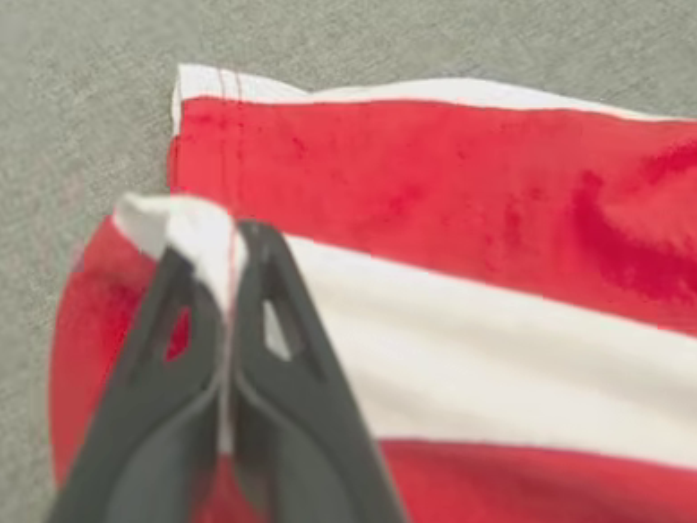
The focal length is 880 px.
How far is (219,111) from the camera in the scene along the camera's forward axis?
0.825ft

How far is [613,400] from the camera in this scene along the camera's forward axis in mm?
224

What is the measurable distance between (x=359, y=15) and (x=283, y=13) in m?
0.025

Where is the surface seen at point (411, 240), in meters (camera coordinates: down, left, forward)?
(-0.006, -0.017, 0.239)

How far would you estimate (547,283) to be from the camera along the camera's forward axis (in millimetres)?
243

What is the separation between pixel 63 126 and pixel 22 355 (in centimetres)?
7.4

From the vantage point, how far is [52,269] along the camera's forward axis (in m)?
0.220

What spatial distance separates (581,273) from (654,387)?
0.038 m

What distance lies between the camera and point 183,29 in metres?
0.272

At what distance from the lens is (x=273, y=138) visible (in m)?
0.248

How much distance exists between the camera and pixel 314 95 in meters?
0.263

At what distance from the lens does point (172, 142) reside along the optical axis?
24.5cm

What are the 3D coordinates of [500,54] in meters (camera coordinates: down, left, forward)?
(-0.067, -0.048, 0.286)

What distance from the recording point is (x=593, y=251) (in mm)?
249

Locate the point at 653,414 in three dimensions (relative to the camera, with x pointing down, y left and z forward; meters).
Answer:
(0.036, -0.072, 0.225)
